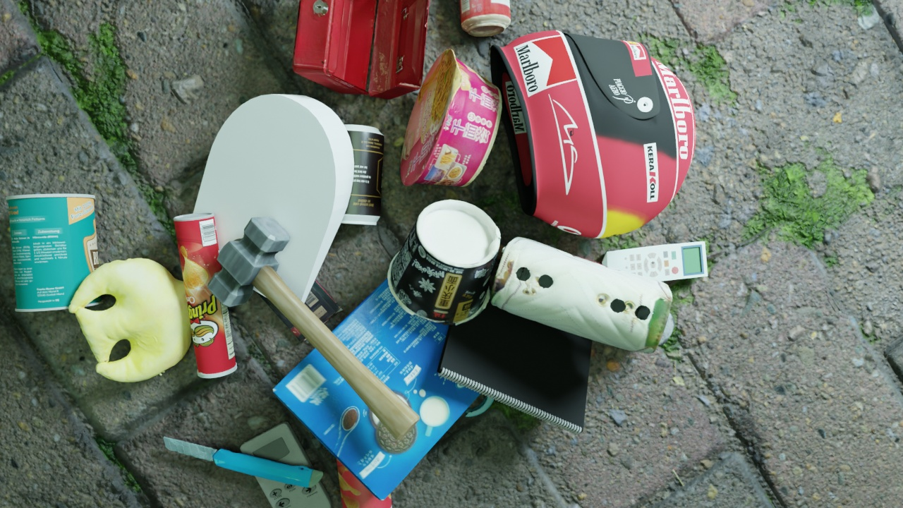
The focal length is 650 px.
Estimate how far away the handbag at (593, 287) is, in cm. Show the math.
Opposite edges: (497, 269), (673, 326)
Actual size across the line of sight ≈ 22.3 cm
Apparent size = √((673 − 497)² + (326 − 269)²) = 185 px
Distance = focal length × actual size ÷ apparent size = 650 × 22.3 ÷ 185 = 78.4 cm
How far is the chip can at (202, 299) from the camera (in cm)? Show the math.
Opposite edges: (192, 213), (218, 377)
Actual size across the line of sight ≈ 22.1 cm
Apparent size = √((218 − 192)² + (377 − 213)²) = 166 px
Distance = focal length × actual size ÷ apparent size = 650 × 22.1 ÷ 166 = 86.5 cm
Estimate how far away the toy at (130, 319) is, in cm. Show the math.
Opposite edges: (129, 258), (129, 382)
Actual size across the line of sight ≈ 16.4 cm
Apparent size = 382 − 258 = 124 px
Distance = focal length × actual size ÷ apparent size = 650 × 16.4 ÷ 124 = 86.0 cm
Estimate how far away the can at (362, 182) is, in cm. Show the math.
Opposite edges: (364, 125), (362, 224)
Actual size across the line of sight ≈ 13.4 cm
Apparent size = √((364 − 362)² + (224 − 125)²) = 99 px
Distance = focal length × actual size ÷ apparent size = 650 × 13.4 ÷ 99 = 88.0 cm
